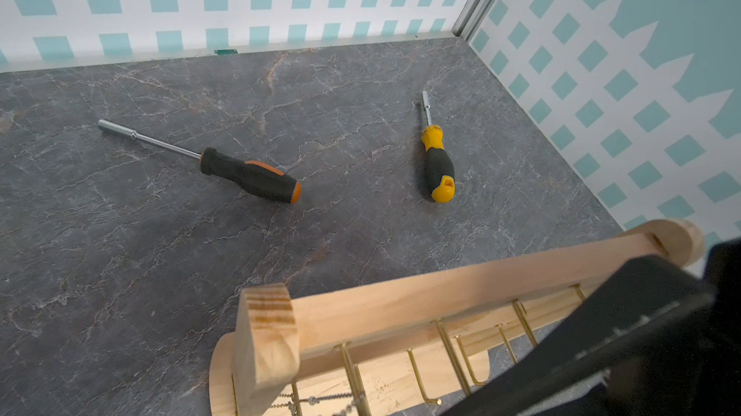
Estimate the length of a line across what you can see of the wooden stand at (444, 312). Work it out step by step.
Physical span ≈ 29.7 cm
Endpoints: (209, 388), (698, 231)
Span in pixels = √((698 - 209)² + (388 - 231)²) = 514 px
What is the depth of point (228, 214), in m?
0.317
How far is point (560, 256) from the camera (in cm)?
13.6
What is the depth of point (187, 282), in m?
0.278
